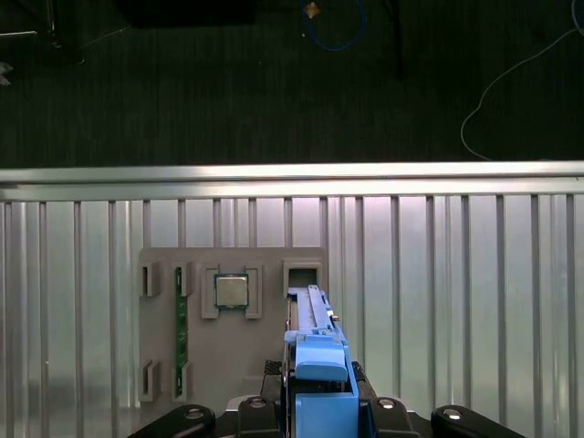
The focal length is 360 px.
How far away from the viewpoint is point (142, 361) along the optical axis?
0.393 m

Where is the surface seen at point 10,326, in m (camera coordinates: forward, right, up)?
(0.402, -0.317, -0.116)

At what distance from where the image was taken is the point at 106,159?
1206mm

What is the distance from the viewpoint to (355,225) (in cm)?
40.4

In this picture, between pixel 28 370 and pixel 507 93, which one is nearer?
pixel 28 370

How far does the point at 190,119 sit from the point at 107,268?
35.80 inches

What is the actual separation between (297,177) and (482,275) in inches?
9.23

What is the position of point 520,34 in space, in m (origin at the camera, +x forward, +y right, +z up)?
(1.243, 0.796, 0.658)

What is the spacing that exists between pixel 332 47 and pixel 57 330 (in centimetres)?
115.7

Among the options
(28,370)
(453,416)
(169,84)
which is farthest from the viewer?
(169,84)

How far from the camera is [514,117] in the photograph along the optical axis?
1.234 m

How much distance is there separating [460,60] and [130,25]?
1134 mm

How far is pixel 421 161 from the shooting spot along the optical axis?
4.018ft

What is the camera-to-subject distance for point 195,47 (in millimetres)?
1210

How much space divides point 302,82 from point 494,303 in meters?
1.006

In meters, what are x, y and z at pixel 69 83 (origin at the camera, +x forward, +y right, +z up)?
(1.206, -0.751, 0.472)

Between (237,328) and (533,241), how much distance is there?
1.132 ft

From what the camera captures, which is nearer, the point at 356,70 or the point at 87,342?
the point at 87,342

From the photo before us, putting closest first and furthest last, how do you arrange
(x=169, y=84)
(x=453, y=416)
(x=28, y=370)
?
(x=453, y=416)
(x=28, y=370)
(x=169, y=84)

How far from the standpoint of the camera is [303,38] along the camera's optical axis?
1215mm

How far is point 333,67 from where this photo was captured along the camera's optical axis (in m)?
1.217

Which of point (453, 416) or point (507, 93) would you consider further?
point (507, 93)

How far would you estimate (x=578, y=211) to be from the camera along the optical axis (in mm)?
404
